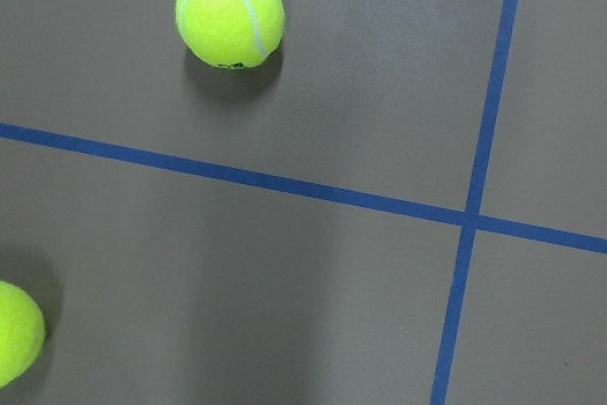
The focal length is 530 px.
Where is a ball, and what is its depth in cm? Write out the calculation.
Location: (230, 16)
Opposite edges: (176, 15), (283, 15)
Size in the image = 283 - 176 = 107 px
Real size ≈ 6.7 cm
Depth = focal length · real size / size in the image = 530 · 6.7 / 107 = 33.2 cm
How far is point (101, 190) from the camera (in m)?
0.38
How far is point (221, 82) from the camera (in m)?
0.38
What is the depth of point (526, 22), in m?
0.38
